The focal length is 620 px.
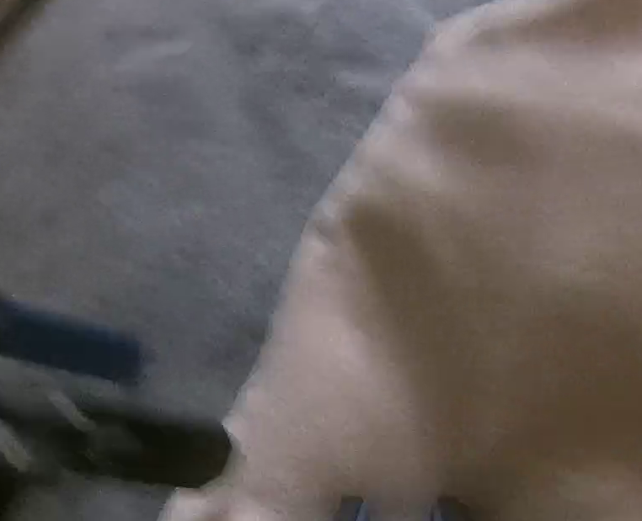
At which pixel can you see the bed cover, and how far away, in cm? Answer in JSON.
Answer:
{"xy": [157, 143], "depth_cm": 29.2}

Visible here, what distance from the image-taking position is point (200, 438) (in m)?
0.15

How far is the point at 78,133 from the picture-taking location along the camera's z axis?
31.5cm

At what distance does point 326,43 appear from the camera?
30.6 centimetres

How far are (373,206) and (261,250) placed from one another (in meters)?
0.07

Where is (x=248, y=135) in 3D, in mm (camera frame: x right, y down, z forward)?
(-33, -56, 278)

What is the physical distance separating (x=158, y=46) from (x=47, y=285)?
0.16m

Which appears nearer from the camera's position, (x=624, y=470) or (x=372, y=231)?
(x=624, y=470)

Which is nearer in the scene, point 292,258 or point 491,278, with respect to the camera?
point 491,278

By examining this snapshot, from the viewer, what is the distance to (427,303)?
16.7cm

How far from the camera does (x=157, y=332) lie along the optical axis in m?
0.23

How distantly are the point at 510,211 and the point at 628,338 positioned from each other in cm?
4.6

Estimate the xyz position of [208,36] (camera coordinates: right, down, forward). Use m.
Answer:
(-0.065, -0.127, 0.336)

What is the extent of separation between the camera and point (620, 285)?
0.466 feet

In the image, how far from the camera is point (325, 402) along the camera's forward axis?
162mm

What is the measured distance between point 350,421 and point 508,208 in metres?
0.07

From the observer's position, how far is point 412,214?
0.578ft

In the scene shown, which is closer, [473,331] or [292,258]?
[473,331]
